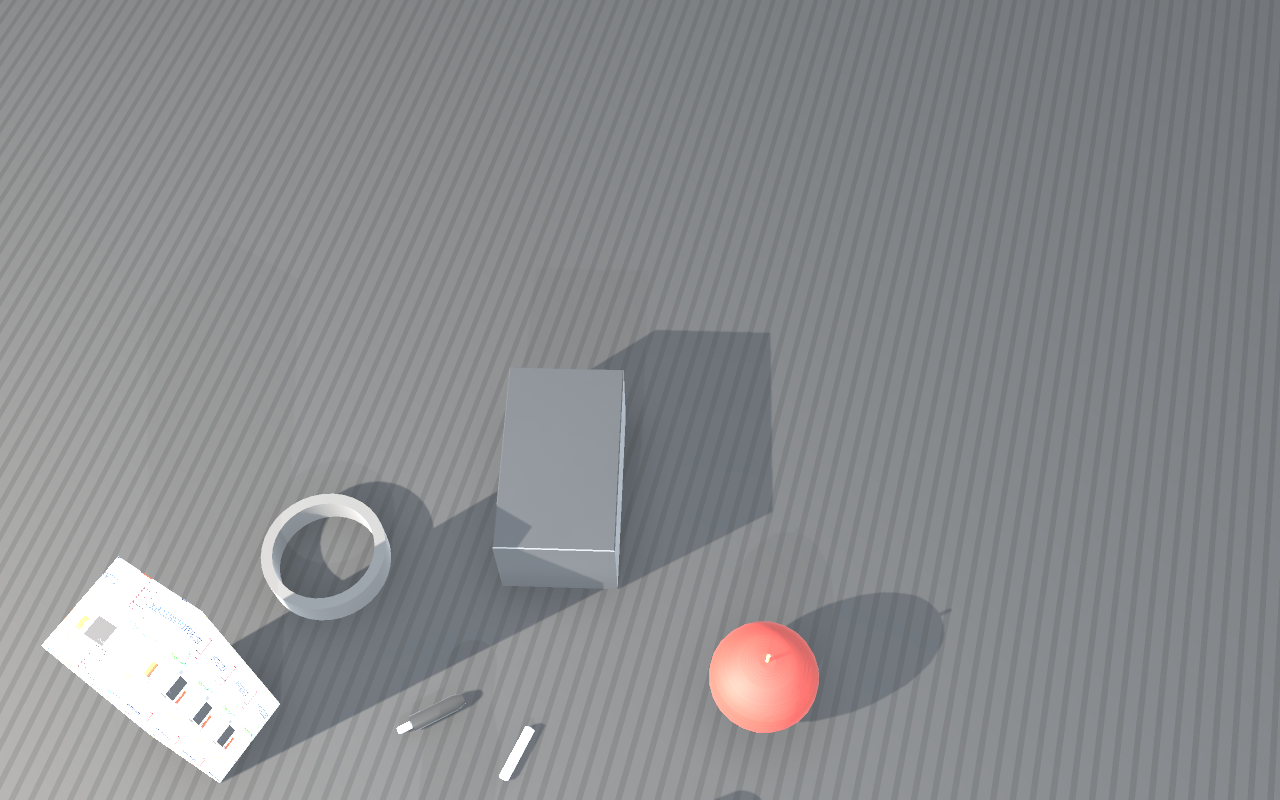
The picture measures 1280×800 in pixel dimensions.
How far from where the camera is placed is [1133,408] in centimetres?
108.7

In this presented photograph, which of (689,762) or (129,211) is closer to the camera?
(689,762)

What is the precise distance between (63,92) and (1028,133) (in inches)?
34.98

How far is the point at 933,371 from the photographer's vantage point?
1.106 m

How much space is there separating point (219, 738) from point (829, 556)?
1.495ft

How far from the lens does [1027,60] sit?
1.267m

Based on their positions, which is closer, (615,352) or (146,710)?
(146,710)

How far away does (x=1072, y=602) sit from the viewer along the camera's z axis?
1.009 metres

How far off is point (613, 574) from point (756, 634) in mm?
121

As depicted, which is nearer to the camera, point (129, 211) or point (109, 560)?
point (109, 560)

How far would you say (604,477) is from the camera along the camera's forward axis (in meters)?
0.981

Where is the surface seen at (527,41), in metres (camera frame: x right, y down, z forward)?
(-0.107, -0.340, 1.285)

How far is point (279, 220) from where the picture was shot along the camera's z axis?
1.187 metres

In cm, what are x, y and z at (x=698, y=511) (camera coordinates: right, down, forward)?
(4.5, 8.6, 104.8)

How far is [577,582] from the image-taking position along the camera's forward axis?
100.8 cm

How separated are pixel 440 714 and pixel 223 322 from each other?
1.296 ft

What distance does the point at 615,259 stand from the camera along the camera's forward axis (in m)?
1.163
